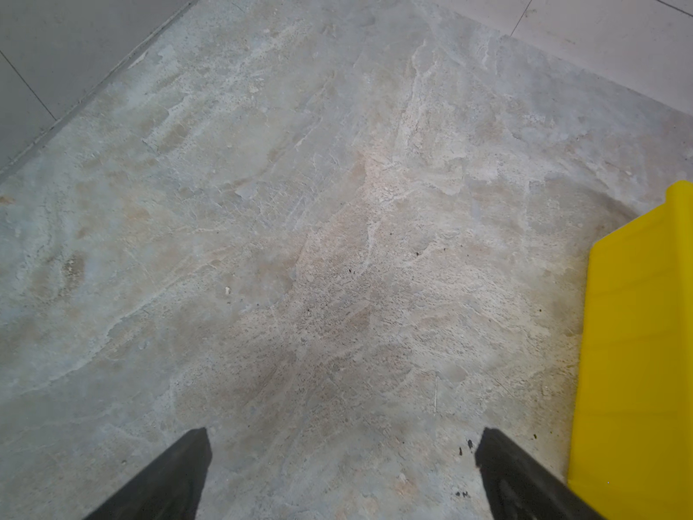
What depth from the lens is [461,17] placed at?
0.389m

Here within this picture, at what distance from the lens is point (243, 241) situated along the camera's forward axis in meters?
0.208

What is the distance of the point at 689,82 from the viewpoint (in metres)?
0.372

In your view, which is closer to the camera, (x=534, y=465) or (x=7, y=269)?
(x=534, y=465)

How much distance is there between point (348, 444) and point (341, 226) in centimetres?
13.7

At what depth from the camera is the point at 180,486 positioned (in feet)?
0.243

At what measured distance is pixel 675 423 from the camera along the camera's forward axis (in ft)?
0.448

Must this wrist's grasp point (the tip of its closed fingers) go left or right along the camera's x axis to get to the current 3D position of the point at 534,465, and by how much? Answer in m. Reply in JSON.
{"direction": "right", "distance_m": 0.047}

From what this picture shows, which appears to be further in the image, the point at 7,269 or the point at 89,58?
the point at 89,58

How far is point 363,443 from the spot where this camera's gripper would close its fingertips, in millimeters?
91

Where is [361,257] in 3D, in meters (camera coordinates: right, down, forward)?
(0.011, -0.001, 0.218)

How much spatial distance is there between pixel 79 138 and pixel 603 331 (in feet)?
1.317

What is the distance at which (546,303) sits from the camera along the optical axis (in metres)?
0.231

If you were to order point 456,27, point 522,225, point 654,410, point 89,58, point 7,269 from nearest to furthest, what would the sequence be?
1. point 654,410
2. point 7,269
3. point 522,225
4. point 89,58
5. point 456,27

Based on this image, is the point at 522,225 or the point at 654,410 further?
the point at 522,225

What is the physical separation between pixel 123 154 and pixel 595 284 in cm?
37.6

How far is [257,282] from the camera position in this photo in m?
0.198

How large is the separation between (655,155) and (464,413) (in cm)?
39.1

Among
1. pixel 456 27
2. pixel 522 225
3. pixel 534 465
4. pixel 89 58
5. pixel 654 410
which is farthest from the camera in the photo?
pixel 456 27

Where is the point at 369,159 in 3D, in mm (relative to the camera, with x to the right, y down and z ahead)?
(21, -82, 258)

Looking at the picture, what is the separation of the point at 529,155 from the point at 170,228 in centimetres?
33.5

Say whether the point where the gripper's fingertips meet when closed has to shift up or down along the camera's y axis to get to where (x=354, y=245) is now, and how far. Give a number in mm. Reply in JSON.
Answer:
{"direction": "up", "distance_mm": 63}

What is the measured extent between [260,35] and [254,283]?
25.2 centimetres

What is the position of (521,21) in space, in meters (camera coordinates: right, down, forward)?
(0.228, -0.289, 0.380)

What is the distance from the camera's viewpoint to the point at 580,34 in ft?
1.219

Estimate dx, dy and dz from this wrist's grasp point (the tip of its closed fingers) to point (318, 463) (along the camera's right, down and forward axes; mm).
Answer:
(-16, 55, 69)

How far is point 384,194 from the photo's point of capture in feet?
0.807
